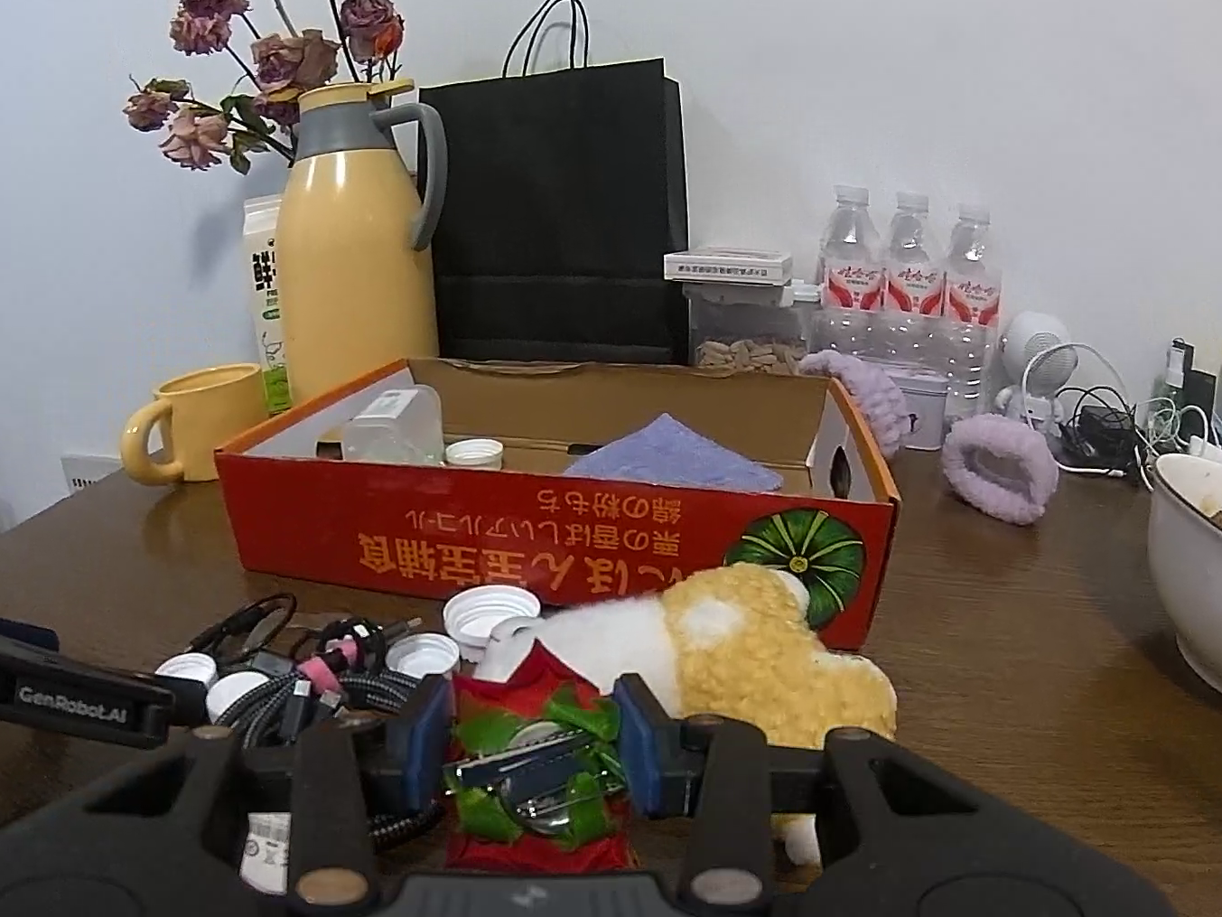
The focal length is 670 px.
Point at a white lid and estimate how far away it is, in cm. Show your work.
Position in the image: (418, 655)
Opposite edges: (386, 658), (459, 652)
Apparent size = sqrt((459 - 386)^2 + (658 - 652)^2) = 73 px
True size: about 3.0 cm
Distance = focal length * true size / apparent size = 670 * 3.0 / 73 = 27.5 cm
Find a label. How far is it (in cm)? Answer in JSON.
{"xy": [849, 285], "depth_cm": 54.9}
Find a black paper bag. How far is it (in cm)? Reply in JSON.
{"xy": [564, 210], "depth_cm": 56.5}
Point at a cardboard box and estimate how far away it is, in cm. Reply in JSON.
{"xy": [312, 517], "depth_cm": 32.3}
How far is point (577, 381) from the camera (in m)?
0.488
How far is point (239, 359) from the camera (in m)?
0.901
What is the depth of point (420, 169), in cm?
57.3
